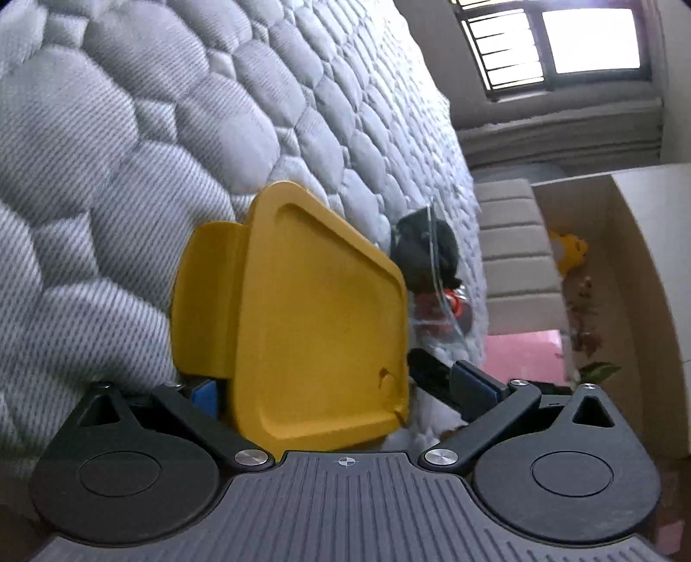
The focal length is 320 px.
Compute the norm of the vector from the point at (x=147, y=277) to the yellow plastic lid at (x=315, y=329).
A: 8.8 centimeters B: 15.2 centimeters C: 26.3 centimeters D: 45.4 centimeters
Answer: A: 8.8 centimeters
How far is the quilted grey mattress at (x=130, y=143) to the grey bench at (x=518, y=260)?
A: 76.4 centimeters B: 140.6 centimeters C: 258.6 centimeters
Answer: B: 140.6 centimeters
Report the depth value at the yellow plastic lid at (x=315, y=329).
A: 4.9 centimeters B: 8.9 centimeters C: 16.5 centimeters
Answer: C: 16.5 centimeters
